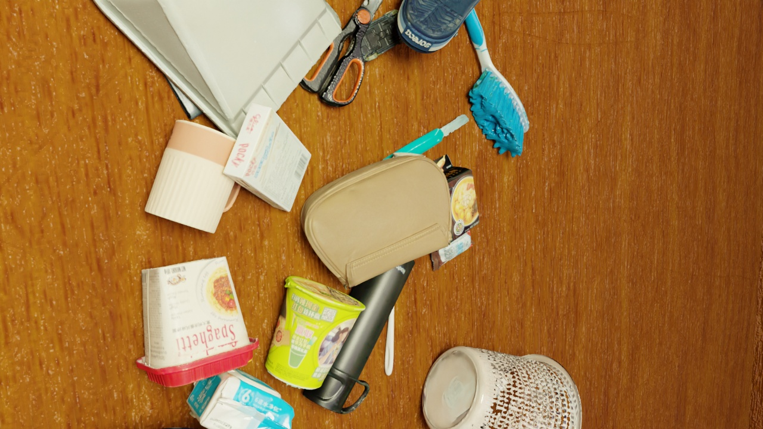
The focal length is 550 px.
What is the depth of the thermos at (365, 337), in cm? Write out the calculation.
Edges: (411, 261), (339, 413)
Real span across the line of sight: about 24.8 cm
Apparent span = sqrt((411 - 339)^2 + (413 - 261)^2) = 168 px
Distance from the camera = focal length * real span / apparent span = 550 * 24.8 / 168 = 81.2 cm
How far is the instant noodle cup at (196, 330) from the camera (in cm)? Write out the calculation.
Edges: (196, 260), (196, 381)
Real span across the line of sight: about 13.7 cm
Apparent span = 381 - 260 = 121 px
Distance from the camera = focal length * real span / apparent span = 550 * 13.7 / 121 = 62.3 cm
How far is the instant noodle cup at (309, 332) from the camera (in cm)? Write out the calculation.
Edges: (328, 286), (287, 384)
Real span across the line of sight: about 14.1 cm
Apparent span = sqrt((328 - 287)^2 + (384 - 286)^2) = 106 px
Distance from the camera = focal length * real span / apparent span = 550 * 14.1 / 106 = 73.2 cm
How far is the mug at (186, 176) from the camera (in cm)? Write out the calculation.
Edges: (215, 130), (183, 225)
Real span across the line of sight: about 11.5 cm
Apparent span = sqrt((215 - 183)^2 + (225 - 130)^2) = 100 px
Distance from the camera = focal length * real span / apparent span = 550 * 11.5 / 100 = 63.2 cm
